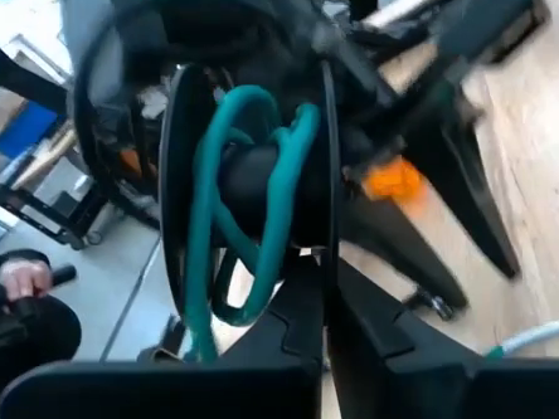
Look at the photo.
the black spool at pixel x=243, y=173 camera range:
0.1 metres.
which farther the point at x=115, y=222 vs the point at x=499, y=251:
The point at x=115, y=222.
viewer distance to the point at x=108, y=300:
2.6 metres.
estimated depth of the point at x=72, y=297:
3.0 metres.
